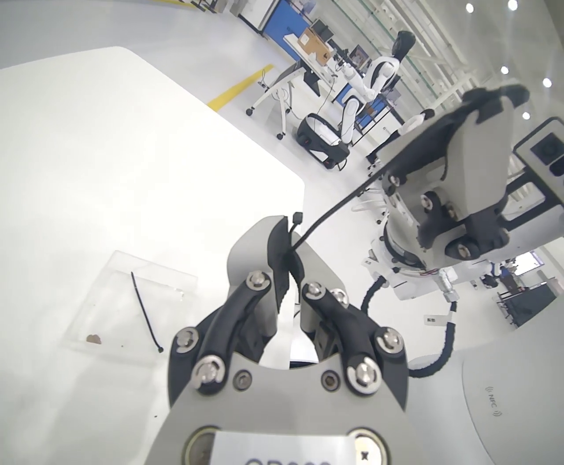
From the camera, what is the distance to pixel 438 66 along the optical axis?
4.344 metres

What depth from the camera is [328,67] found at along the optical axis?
6.245 ft

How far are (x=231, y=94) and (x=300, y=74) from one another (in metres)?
0.813

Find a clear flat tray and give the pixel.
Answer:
[109,281]

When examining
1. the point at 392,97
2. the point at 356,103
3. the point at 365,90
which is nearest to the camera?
the point at 365,90

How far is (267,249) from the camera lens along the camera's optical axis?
0.335ft

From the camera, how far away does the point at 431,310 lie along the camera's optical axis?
243.2 cm

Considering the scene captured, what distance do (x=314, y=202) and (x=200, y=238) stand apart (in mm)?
1882

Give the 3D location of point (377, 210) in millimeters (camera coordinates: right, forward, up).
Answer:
(1322, 3100, 322)

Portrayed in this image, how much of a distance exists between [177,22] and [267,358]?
3868 mm

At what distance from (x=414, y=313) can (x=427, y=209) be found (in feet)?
8.491

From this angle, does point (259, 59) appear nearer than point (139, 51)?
No

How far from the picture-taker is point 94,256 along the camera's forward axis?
0.767 feet

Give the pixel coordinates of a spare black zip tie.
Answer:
(144, 308)

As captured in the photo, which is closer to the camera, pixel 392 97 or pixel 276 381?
pixel 276 381

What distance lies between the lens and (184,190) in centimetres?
36.9

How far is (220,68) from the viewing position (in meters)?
2.508

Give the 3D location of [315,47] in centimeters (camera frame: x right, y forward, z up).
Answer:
(26.8, 200.6, 183.3)

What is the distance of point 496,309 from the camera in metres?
3.797
